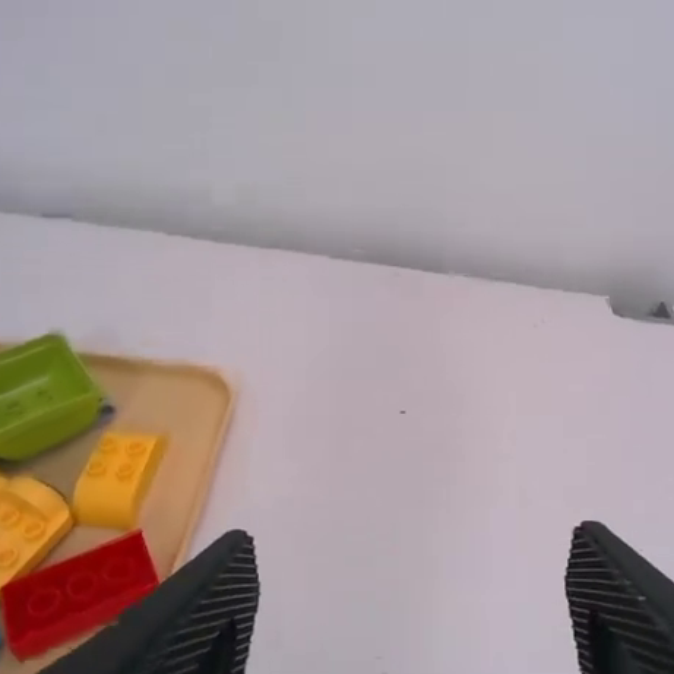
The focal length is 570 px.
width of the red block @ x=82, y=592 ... 3.5 centimetres.
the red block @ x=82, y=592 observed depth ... 27.3 centimetres.
